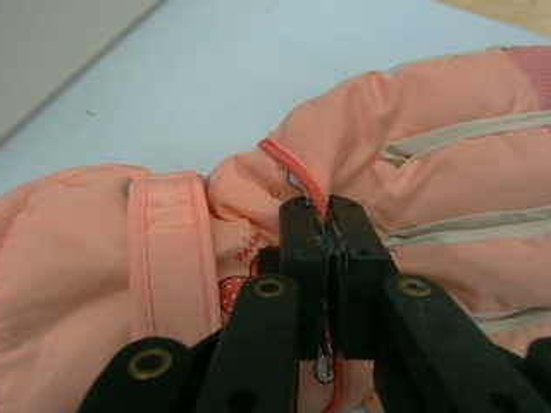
Prompt: What's the z-distance of the point at (62, 246) from the camera, in cm? Use a full sentence.
Response: In this image, the depth of the point at (62, 246) is roughly 10.0 centimeters.

Prompt: Length of the straight line joining the point at (233, 329) and the point at (321, 219), in cm? Use a full sentence.
Response: The point at (321, 219) lies at a distance from the point at (233, 329) of about 4.4 centimeters.

Prompt: camera to the point at (321, 219) distance pls
(Unit: cm) Tell me briefly.
Response: The depth of the point at (321, 219) is 9.7 centimeters.

Prompt: Compare the depth of the point at (209, 112) and the point at (233, 329); which is closer to the camera? Use a full sentence.
Response: Comparing how far the point at (209, 112) and the point at (233, 329) are from the camera, the nearer is the point at (233, 329).

Prompt: Estimate the distance from the camera to the point at (74, 159). (Unit: cm) Use a full sentence.
Response: Seen from the camera, the point at (74, 159) lies at a depth of 21.6 centimeters.

Prompt: what is distance of the point at (476, 303) to the camera
(Unit: cm) Use a full sentence.
Response: By my estimate, the point at (476, 303) is 9.9 centimeters from the camera.

